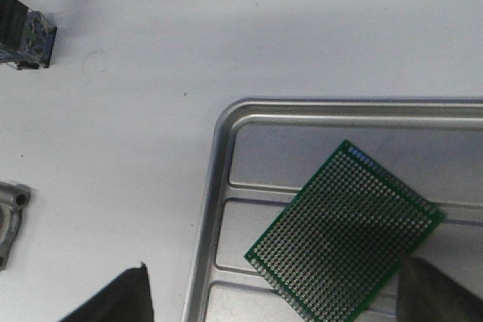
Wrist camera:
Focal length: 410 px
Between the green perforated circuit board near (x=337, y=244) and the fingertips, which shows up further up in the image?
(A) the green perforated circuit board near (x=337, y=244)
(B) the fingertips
A

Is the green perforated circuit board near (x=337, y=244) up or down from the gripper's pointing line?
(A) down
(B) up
A

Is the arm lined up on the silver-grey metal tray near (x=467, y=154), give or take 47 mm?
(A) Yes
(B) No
B

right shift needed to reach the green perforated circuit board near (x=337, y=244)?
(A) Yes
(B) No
A

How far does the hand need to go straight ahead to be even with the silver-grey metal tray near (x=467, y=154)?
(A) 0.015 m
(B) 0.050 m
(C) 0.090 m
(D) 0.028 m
C

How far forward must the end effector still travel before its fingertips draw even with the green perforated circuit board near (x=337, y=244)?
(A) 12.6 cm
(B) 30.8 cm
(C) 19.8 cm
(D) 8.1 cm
D

